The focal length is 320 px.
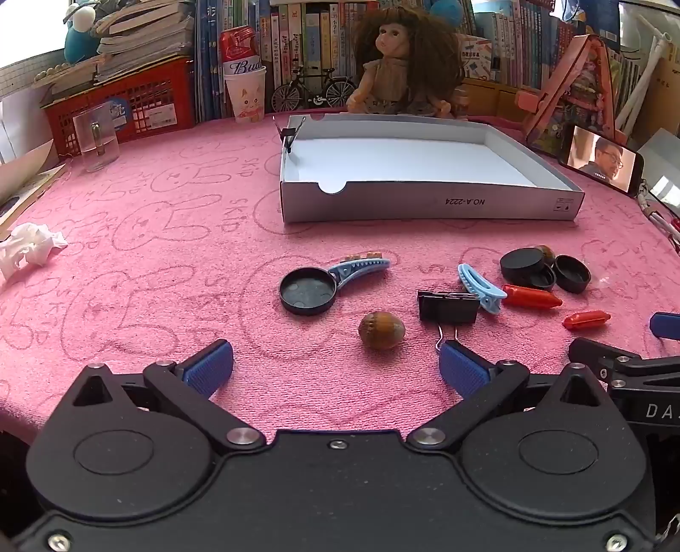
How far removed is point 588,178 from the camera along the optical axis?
38.3 centimetres

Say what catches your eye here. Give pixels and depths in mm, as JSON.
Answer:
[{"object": "black binder clip", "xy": [448, 306], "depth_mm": 166}]

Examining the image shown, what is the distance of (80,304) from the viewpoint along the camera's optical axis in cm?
17.4

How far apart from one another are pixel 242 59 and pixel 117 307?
45.4cm

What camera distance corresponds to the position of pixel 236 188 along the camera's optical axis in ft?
0.977

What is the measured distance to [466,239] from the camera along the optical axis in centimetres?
23.7

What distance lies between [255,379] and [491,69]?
2.340 ft

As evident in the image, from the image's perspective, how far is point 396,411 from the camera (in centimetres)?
13.4

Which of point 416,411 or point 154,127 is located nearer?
point 416,411

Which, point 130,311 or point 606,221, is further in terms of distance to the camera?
point 606,221

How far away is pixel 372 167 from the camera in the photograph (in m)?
0.334

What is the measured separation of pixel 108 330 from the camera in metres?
0.159

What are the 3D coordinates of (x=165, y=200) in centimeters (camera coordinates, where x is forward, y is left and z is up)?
(28.6, 17.6, 6.9)

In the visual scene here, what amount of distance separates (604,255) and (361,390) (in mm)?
268

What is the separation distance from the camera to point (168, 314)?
6.83 inches

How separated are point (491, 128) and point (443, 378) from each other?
0.419m

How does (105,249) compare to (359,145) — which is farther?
(359,145)

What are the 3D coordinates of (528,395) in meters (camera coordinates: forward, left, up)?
(0.076, -0.056, -0.038)
